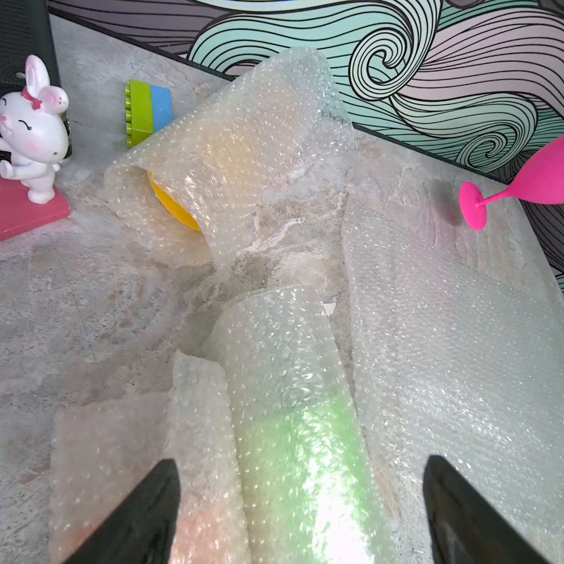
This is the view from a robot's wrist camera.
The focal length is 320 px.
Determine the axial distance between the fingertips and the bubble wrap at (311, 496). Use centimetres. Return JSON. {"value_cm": 5.3}
